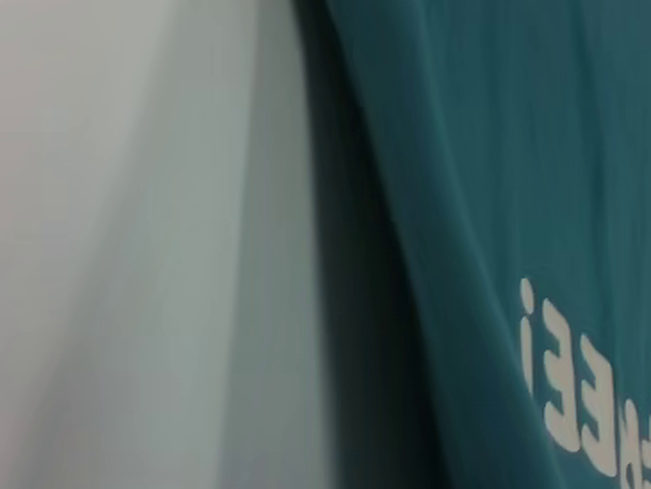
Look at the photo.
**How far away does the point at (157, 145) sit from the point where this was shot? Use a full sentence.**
The z-distance from the camera to the point at (157, 145) is 0.210 m.

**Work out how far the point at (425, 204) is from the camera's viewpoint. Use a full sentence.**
Measured from the camera, the point at (425, 204) is 0.251 m away.

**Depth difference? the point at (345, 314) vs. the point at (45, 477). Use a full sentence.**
Taking the point at (45, 477) as the reference, the point at (345, 314) is farther away by 0.090 m.

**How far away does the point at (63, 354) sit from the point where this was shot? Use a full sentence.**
The range from the camera to the point at (63, 354) is 0.176 m.

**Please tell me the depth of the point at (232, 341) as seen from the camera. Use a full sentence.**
The point at (232, 341) has a depth from the camera of 0.217 m.

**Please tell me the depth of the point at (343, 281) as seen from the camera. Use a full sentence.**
The camera's distance to the point at (343, 281) comes out to 0.260 m.

